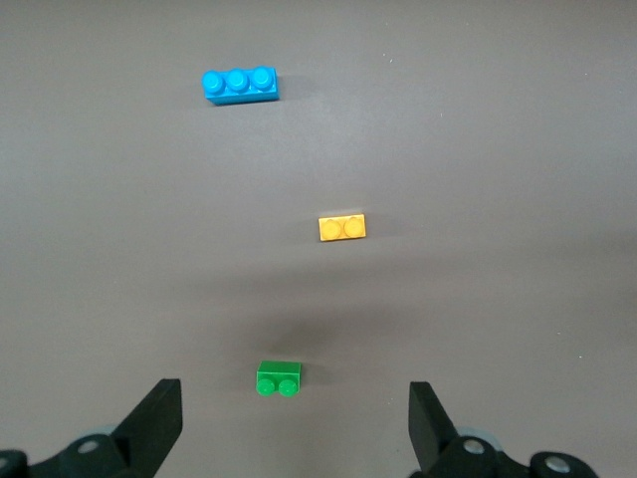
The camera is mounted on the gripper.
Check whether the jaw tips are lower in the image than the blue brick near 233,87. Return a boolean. true
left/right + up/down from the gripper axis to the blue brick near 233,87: left 10.3 cm, then up 23.2 cm
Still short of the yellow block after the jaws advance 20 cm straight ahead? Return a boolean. true
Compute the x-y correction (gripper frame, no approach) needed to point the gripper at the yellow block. right 3.5 cm, then up 5.0 cm
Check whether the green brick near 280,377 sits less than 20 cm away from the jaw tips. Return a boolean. false
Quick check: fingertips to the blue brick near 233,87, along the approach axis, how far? 34.7 cm
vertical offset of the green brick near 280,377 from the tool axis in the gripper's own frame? down 16.8 cm
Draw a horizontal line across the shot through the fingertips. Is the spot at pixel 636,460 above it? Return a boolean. false
